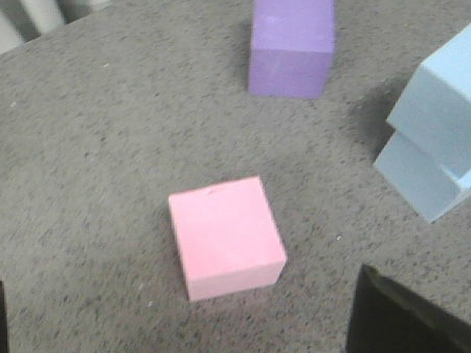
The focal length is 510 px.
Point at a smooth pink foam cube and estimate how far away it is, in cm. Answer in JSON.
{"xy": [229, 242], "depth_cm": 31.8}
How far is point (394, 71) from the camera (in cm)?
43.5
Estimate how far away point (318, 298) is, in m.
0.360
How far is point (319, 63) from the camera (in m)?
0.384
